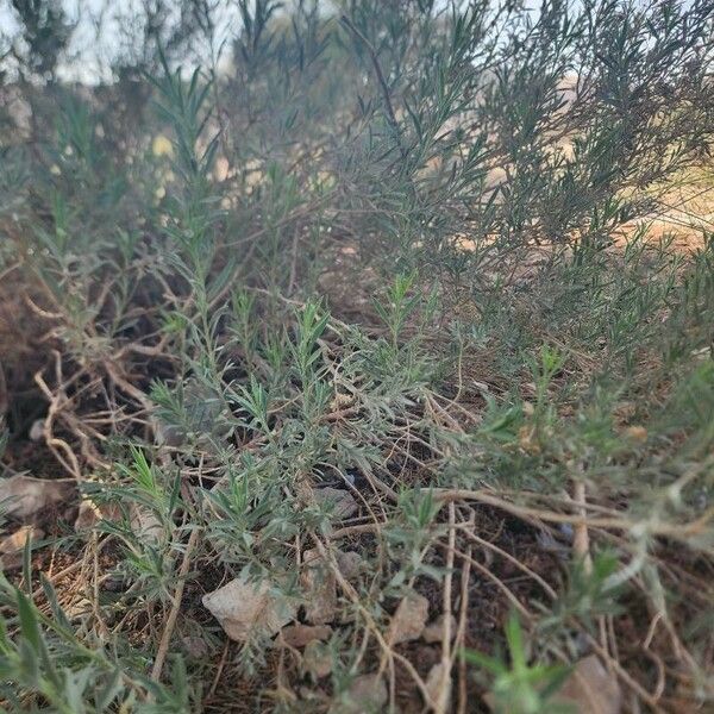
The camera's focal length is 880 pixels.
What is the distance between the camera and point column 658, row 94? In inches, please.
approximately 34.5 inches
What is the distance between the camera and the small rock @ column 249, row 609? In inches, please.
approximately 28.0 inches
What is the distance between the camera and point column 617, row 57? In inches, please.
approximately 34.1 inches
What is the distance between the camera and point column 558, row 12? In inches, please.
approximately 35.5 inches
What is the distance between the camera and point column 650, row 434? In inches, please.
approximately 24.9 inches
Now find how far point column 558, row 12 is from the small rock @ column 249, row 609. In inches, please.
approximately 25.9 inches
If I drew a straight line from point column 617, row 57 to point column 650, row 434, how long would it be? In inches, please.
approximately 16.6 inches
